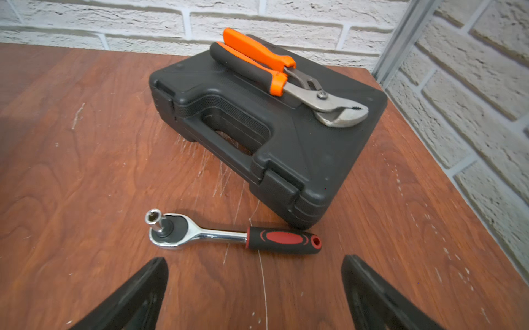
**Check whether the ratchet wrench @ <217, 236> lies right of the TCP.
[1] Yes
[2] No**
[2] No

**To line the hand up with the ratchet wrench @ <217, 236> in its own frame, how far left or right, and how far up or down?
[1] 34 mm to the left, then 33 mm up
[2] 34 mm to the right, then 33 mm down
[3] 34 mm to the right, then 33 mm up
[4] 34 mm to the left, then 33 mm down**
[4] 34 mm to the left, then 33 mm down

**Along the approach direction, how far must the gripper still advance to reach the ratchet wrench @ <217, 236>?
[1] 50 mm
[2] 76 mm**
[1] 50 mm

